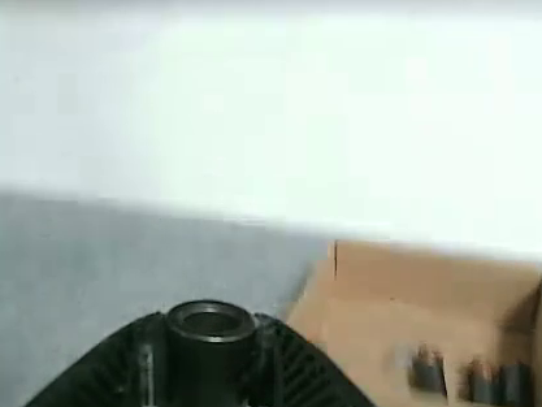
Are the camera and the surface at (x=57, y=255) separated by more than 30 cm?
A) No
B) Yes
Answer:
B
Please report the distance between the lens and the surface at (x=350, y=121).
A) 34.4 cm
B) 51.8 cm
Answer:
B
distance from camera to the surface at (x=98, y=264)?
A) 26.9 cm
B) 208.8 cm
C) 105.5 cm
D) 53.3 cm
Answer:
D
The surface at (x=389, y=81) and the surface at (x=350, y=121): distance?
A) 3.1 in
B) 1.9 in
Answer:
B
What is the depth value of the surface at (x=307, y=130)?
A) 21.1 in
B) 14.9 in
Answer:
A
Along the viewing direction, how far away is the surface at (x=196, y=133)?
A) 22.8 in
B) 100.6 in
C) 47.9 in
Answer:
A
